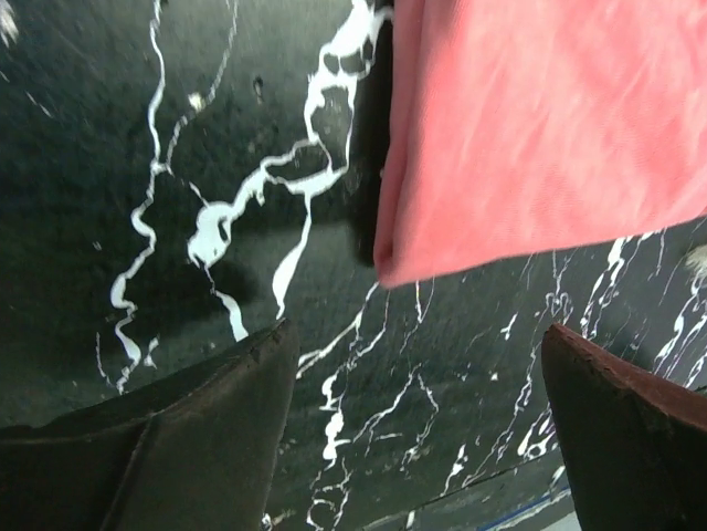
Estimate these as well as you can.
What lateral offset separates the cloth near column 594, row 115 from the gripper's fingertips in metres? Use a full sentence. The left/right displacement of the cloth relative to the tool tip is 0.062m to the right.
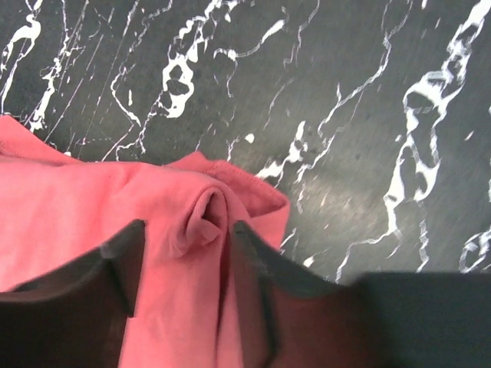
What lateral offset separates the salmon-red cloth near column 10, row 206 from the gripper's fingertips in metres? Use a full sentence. The left/right displacement of the salmon-red cloth relative to the tool tip is 0.121m to the left.
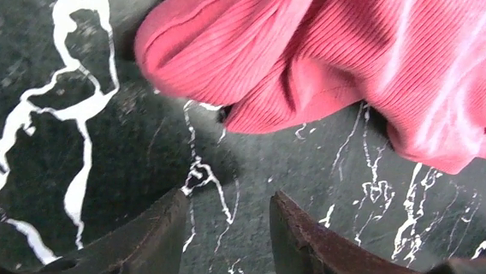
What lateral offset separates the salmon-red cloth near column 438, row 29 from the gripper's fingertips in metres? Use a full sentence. The left/right displacement of the salmon-red cloth relative to the tool tip is 0.067m to the right.
